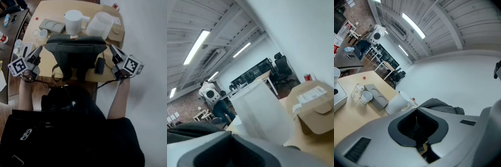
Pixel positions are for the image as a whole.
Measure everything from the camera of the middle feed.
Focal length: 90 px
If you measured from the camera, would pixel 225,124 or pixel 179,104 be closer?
pixel 225,124
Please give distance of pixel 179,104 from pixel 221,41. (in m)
around 3.79 m
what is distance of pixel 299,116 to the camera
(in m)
around 0.36 m
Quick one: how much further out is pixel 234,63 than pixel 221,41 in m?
around 1.48 m
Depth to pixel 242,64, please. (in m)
around 4.93 m
